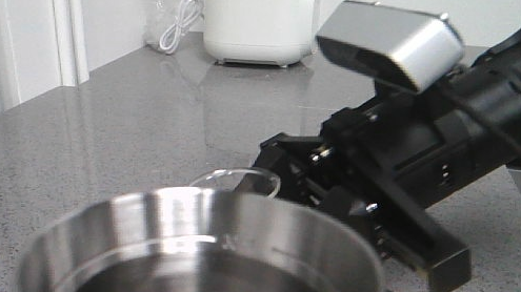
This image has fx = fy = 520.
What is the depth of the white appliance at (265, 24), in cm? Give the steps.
Physical size ≈ 20.3 cm
Opposite edges: (205, 24), (315, 24)
Size in the image = 315 - 205 = 110 px
Distance from the camera = focal length · physical size / size in the image = 520 · 20.3 / 110 = 96.0 cm
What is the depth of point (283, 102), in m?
0.780
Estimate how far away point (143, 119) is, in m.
0.705
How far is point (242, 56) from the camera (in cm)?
98.2
